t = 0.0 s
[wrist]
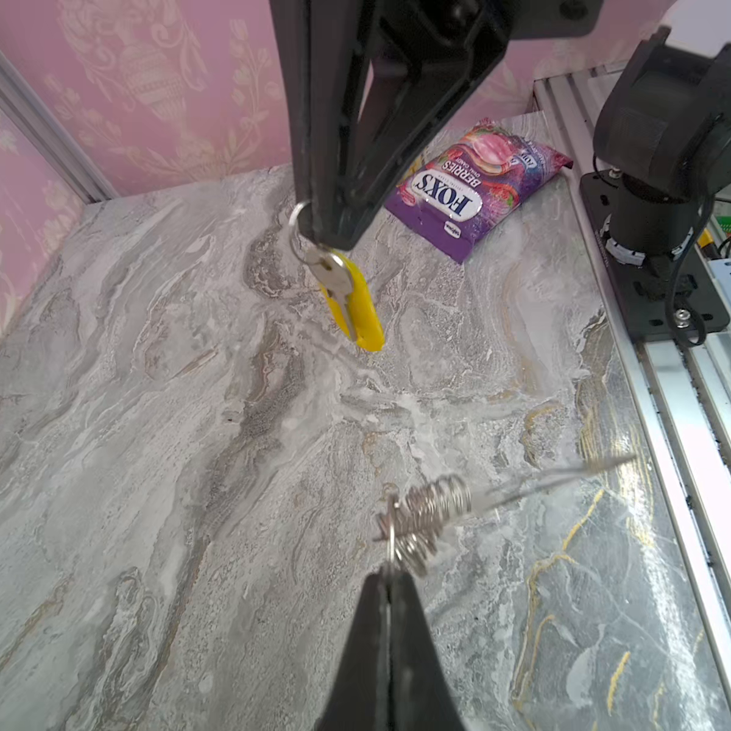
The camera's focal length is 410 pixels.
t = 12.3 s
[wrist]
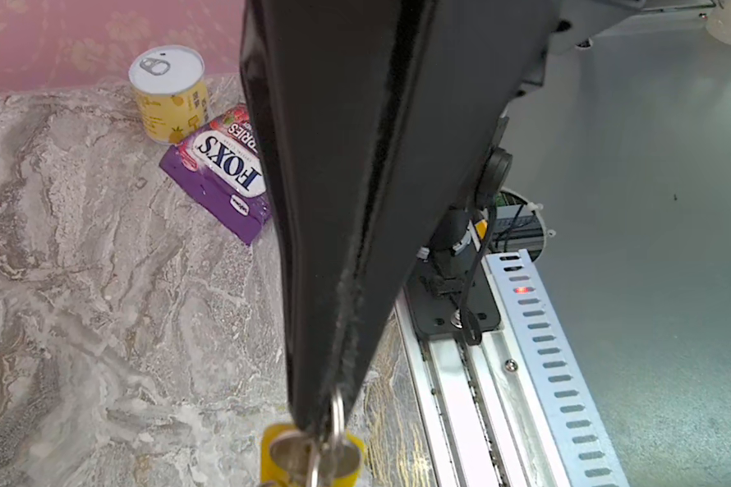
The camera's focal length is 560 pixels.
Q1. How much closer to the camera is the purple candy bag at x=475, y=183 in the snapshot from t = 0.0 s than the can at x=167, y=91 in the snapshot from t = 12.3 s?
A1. 10.0 cm

